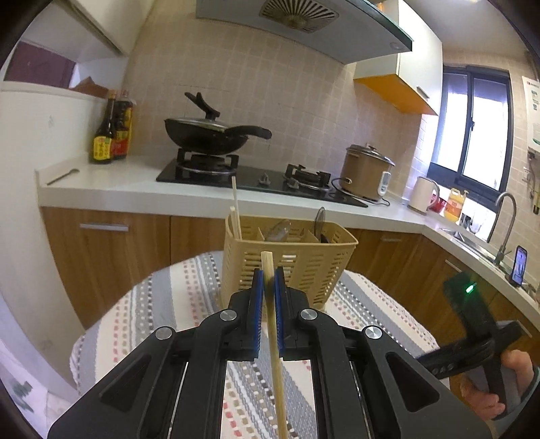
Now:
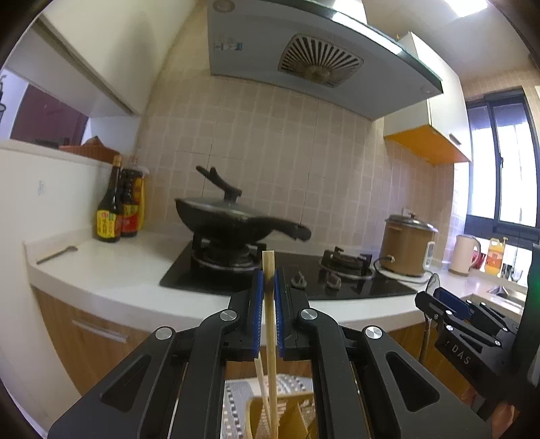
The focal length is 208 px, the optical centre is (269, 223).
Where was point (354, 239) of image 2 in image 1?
[318, 163]
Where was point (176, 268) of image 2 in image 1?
[166, 172]
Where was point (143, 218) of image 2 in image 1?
[130, 143]
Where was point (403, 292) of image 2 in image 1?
[356, 204]
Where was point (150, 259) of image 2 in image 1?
[143, 170]
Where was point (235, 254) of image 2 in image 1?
[213, 162]
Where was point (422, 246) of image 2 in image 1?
[378, 174]
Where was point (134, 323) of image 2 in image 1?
[137, 208]
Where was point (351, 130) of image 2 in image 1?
[322, 70]
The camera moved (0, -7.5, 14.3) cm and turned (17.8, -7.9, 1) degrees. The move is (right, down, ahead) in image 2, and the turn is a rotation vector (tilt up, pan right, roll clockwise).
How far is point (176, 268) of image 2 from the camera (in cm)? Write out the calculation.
Match in image 1: (166, 172)
Lens distortion: too large to triangulate
Depth ≈ 45.7 cm
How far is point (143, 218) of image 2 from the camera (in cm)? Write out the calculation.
Match in image 1: (130, 143)
Lens distortion: too large to triangulate
Depth ≈ 78.2 cm
